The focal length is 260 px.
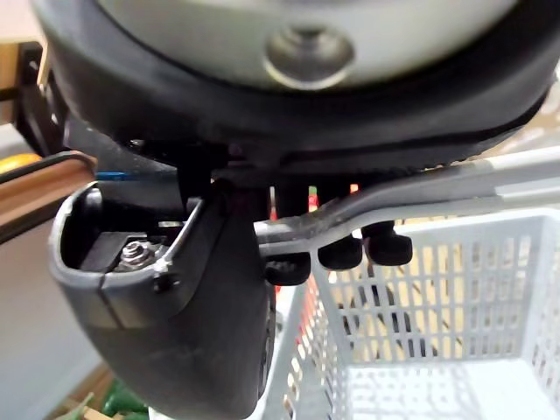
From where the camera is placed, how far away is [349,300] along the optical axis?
295 mm

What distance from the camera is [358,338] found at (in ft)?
1.028

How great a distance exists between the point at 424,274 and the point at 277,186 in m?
0.243

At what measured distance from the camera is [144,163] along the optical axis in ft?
0.191

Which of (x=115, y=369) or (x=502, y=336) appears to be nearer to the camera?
(x=115, y=369)

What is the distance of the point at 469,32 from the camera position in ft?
0.132

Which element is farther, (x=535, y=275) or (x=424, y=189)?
(x=535, y=275)

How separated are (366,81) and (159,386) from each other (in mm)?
82

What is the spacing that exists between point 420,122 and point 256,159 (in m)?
0.034

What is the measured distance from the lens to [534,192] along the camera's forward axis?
0.268 feet

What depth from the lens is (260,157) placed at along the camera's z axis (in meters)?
0.060

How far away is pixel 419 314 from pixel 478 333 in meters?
0.068

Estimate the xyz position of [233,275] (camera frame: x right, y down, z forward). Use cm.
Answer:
(-1.4, 1.7, 7.2)

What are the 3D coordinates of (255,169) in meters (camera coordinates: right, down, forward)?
(-0.009, -0.014, 0.081)

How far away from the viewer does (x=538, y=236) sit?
254 millimetres

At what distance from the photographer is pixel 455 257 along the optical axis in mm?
267

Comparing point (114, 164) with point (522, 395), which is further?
point (522, 395)

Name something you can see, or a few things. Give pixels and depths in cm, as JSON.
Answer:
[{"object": "basket handle", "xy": [420, 199], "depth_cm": 8.5}]
